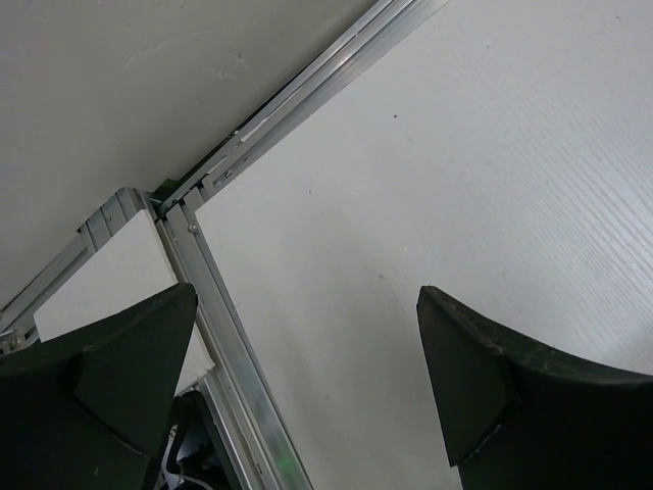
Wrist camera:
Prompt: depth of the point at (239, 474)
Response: It's roughly 0.340 metres from the lens.

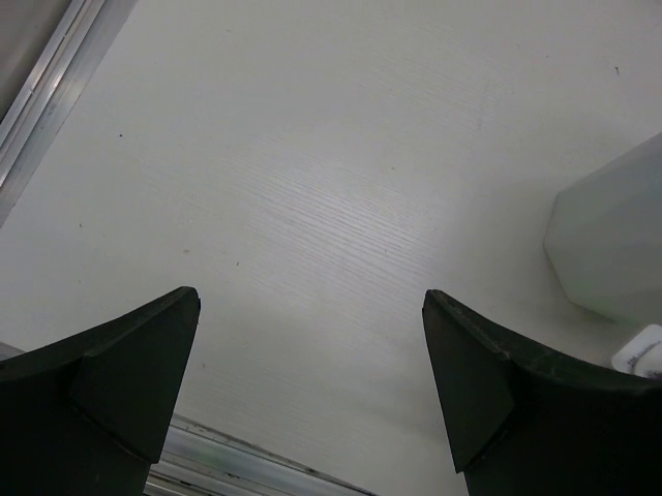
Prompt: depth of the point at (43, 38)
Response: It's roughly 0.400 metres from the lens.

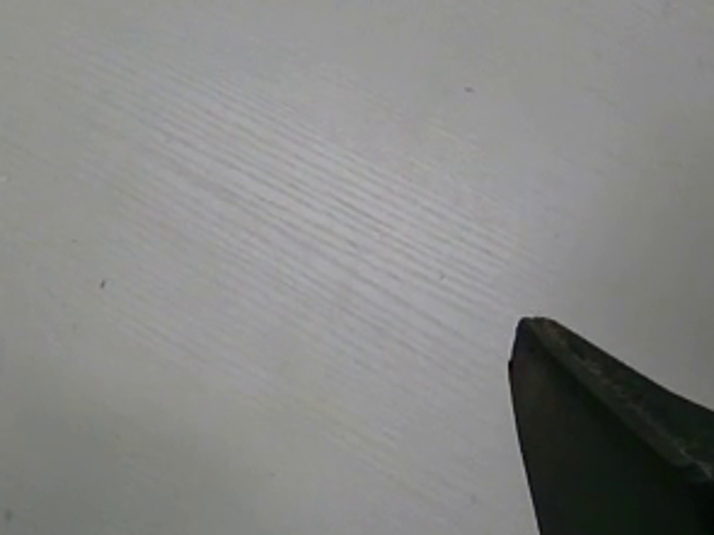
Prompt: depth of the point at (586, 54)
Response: It's roughly 0.438 metres from the lens.

